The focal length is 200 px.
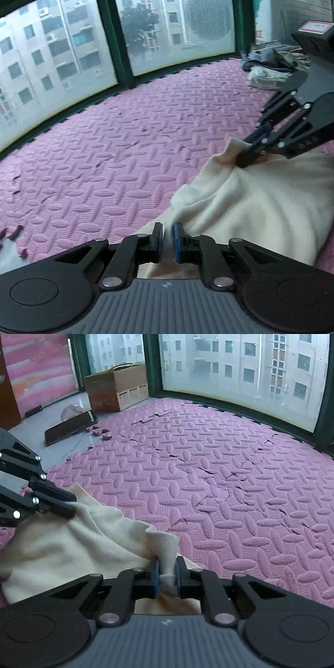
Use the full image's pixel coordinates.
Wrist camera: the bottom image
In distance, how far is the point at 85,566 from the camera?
0.157 meters

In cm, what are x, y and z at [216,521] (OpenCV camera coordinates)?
(5.7, 2.4, 22.5)

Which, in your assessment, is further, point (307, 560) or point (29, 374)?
point (29, 374)

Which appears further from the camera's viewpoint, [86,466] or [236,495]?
[86,466]

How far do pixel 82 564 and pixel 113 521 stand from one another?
0.053m

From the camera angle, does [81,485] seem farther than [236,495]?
Yes

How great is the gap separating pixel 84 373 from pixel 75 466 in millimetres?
997

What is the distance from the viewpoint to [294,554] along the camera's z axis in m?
0.182

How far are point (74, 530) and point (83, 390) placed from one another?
1.190m

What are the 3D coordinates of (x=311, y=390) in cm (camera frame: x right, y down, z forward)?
(35.7, -28.5, 33.1)

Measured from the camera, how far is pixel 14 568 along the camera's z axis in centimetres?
14.4

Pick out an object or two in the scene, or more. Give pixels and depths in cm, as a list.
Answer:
- dark flat slab (71, 428): 48.8 cm
- cardboard box (116, 388): 53.5 cm

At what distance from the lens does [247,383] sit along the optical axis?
0.458 m

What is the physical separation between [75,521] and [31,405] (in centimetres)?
107.9

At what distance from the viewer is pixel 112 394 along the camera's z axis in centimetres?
55.4

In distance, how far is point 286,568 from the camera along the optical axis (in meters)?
0.172

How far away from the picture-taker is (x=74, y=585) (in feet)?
0.242

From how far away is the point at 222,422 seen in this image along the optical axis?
436 mm
